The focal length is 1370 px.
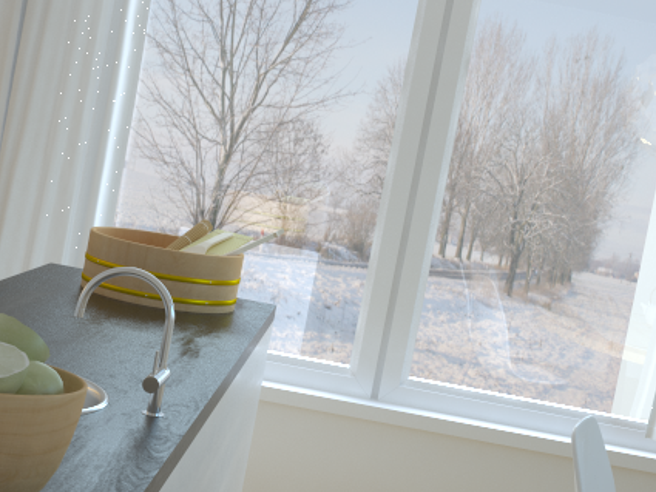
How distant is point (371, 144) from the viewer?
15.4 feet

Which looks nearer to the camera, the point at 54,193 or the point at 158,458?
the point at 158,458

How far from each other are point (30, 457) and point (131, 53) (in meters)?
3.23

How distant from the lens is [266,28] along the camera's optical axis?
4671 mm

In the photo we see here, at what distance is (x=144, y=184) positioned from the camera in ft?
15.5

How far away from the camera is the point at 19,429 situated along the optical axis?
1.46 m

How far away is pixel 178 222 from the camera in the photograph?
15.5ft

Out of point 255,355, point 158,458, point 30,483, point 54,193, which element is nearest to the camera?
point 30,483

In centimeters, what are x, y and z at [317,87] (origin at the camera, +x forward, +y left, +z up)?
(468, 4, 54)

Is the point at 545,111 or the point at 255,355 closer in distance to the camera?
the point at 255,355

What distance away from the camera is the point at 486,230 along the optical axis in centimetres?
469

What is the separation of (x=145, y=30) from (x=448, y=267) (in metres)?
1.30

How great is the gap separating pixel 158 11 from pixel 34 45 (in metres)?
0.44

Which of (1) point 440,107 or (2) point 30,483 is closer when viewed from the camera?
(2) point 30,483

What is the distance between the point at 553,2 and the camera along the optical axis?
4.62 meters

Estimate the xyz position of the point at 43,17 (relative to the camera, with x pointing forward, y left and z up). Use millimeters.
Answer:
(4526, 927, 749)

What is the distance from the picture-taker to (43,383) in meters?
1.52

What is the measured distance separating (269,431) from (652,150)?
163 cm

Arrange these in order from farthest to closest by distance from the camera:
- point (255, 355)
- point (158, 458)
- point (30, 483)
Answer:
point (255, 355) → point (158, 458) → point (30, 483)

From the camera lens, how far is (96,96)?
4582 mm

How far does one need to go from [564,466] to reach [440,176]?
108cm

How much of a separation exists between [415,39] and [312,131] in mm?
474

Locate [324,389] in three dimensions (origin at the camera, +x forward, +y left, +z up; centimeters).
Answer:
(472, 1, -49)
